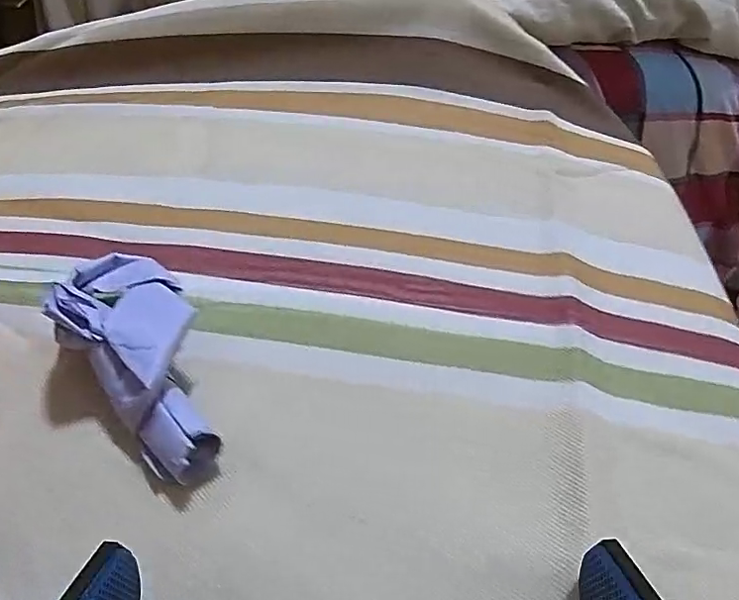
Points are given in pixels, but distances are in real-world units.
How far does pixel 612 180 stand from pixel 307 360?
0.150m

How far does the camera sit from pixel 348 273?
18.0 centimetres

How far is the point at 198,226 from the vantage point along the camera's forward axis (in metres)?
0.195

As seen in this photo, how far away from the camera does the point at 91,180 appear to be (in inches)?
8.55

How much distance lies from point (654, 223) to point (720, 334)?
0.056m

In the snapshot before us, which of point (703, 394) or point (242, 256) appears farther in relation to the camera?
point (242, 256)

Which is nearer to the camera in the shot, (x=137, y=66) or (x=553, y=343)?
(x=553, y=343)

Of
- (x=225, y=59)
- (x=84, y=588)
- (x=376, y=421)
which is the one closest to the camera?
(x=84, y=588)

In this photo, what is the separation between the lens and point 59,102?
267mm

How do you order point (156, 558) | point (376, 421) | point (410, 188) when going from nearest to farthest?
1. point (156, 558)
2. point (376, 421)
3. point (410, 188)

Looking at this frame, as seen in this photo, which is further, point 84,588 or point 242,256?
point 242,256

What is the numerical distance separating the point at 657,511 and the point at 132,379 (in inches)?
4.90

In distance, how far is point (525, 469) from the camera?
0.436 ft

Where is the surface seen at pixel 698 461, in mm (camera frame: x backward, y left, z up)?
(-136, -84, -39)

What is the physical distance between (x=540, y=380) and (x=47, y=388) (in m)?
0.130

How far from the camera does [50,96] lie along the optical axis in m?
0.272

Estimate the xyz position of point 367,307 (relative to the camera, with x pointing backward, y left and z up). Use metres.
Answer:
(-0.169, 0.001, -0.002)

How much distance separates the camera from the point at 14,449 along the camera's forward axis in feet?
0.432

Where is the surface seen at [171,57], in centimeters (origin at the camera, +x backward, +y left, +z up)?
(-28.1, 9.8, 12.5)

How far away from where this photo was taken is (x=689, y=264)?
0.642 ft

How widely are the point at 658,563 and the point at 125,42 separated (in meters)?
0.324

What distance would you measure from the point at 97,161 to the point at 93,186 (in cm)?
1.8

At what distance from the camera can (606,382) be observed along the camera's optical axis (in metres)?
0.153
